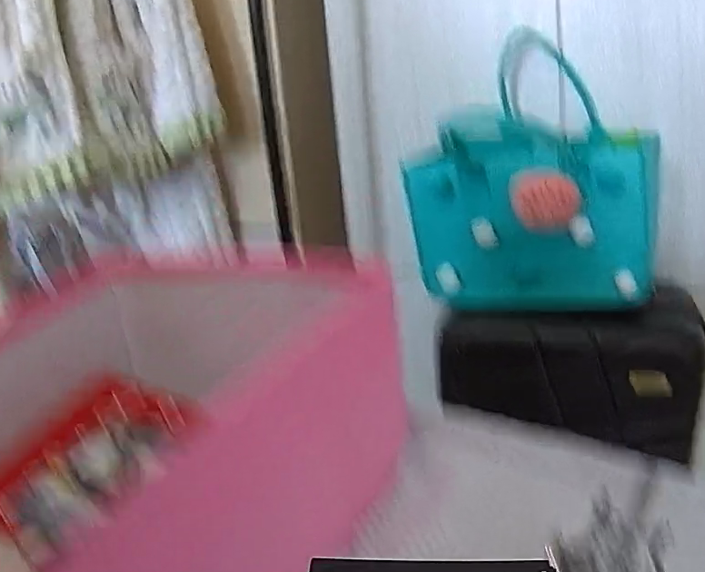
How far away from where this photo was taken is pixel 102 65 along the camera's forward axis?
1.05m

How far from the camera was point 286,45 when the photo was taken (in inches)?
48.30

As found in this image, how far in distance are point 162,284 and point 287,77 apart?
3.039 feet

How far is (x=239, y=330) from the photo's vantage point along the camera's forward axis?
386 millimetres

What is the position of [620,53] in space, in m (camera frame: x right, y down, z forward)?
(0.361, -0.347, 0.868)

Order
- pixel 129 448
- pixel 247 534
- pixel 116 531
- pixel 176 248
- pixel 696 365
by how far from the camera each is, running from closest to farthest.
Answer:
1. pixel 116 531
2. pixel 247 534
3. pixel 129 448
4. pixel 696 365
5. pixel 176 248

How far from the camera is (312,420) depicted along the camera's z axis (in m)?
0.27

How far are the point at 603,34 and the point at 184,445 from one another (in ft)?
2.89

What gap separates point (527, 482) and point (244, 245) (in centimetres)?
112.3

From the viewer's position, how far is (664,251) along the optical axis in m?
0.94

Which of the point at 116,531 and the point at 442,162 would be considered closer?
the point at 116,531

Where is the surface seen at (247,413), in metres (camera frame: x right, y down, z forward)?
(-0.036, 0.042, 0.225)

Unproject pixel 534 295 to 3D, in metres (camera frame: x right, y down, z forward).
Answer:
(0.234, 0.008, 0.856)

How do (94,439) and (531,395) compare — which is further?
(531,395)

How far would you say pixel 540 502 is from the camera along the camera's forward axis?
31.5 centimetres

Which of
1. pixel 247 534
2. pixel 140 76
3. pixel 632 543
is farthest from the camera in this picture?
pixel 140 76

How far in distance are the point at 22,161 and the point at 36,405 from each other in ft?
2.36

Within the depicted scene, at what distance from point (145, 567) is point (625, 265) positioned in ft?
2.44

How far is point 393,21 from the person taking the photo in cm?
98.8

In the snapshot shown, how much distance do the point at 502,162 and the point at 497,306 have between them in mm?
195

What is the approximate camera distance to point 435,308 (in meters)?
1.11

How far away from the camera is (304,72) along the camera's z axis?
1269 mm
